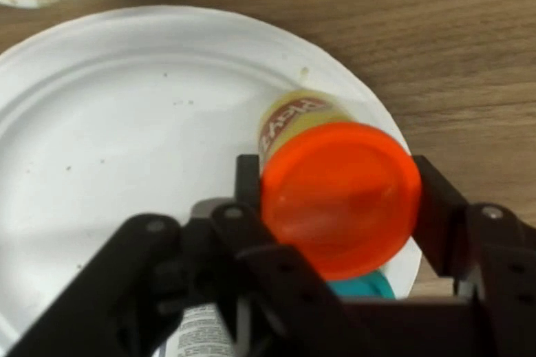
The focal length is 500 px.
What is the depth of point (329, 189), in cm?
15.2
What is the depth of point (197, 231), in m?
0.124
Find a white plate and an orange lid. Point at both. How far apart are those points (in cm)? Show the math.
White plate: pixel (92, 133), depth ≈ 21.4 cm
Orange lid: pixel (340, 174), depth ≈ 15.1 cm
Difference across the image ≈ 9.3 cm
Depth difference = 21.4 − 15.1 = 6.3 cm
Straight-line distance = √(difference across the image² + depth difference²) = √(9.3² + 6.3²) = 11.2 cm
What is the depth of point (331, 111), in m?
0.173
